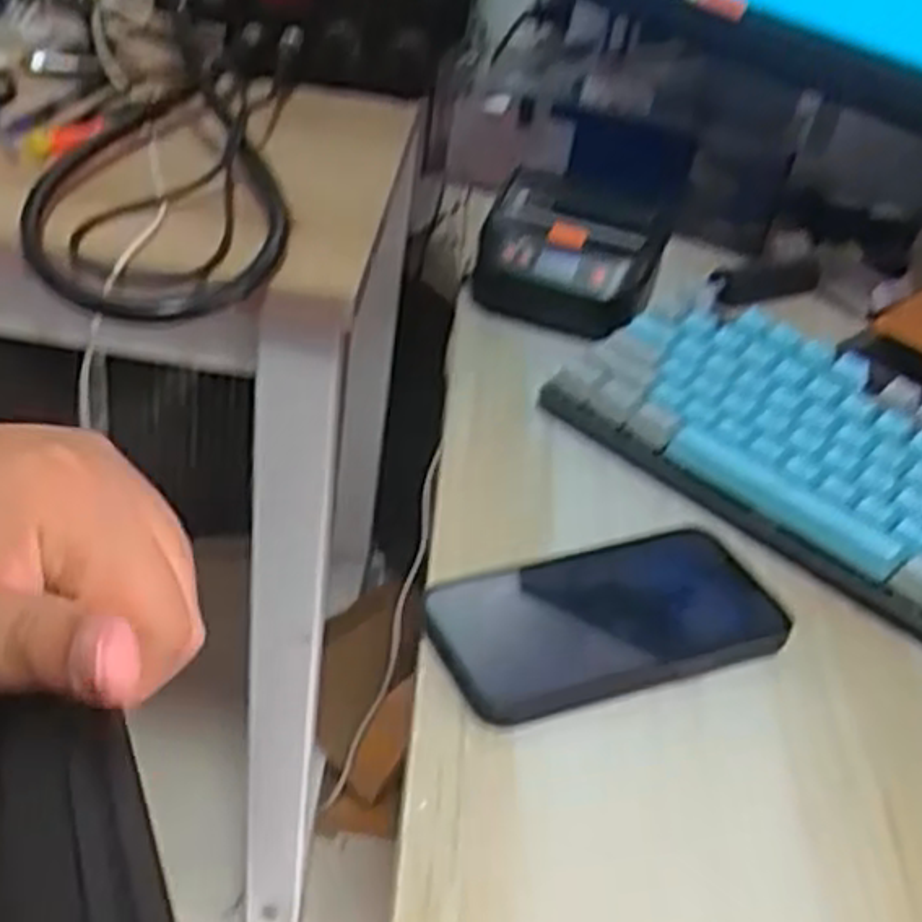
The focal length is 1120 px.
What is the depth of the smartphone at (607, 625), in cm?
46.3
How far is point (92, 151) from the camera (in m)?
0.703
